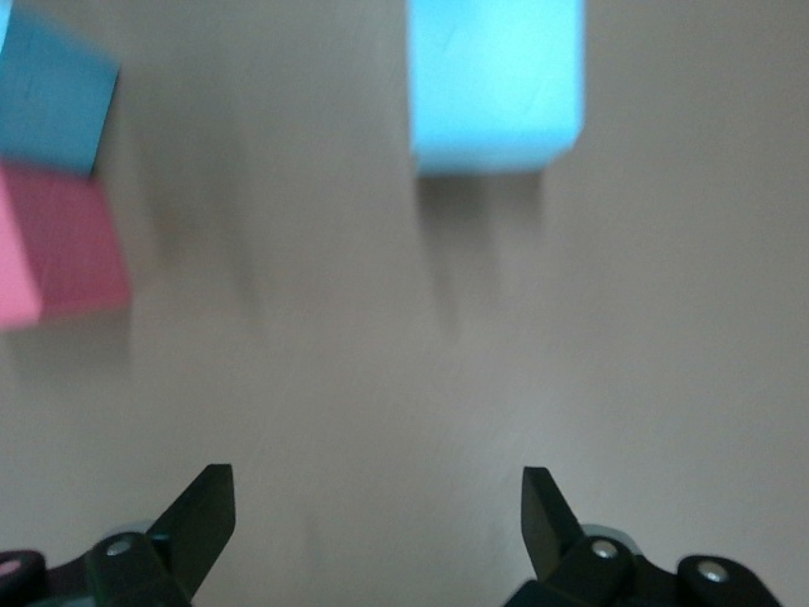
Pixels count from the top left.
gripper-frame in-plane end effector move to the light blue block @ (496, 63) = Right 4.1 centimeters, then up 14.8 centimeters.
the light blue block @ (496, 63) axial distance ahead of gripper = 2.1 centimeters.
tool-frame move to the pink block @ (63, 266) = Left 13.5 centimeters, then up 7.6 centimeters, then forward 4.6 centimeters.
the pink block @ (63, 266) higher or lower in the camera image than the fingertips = Higher.
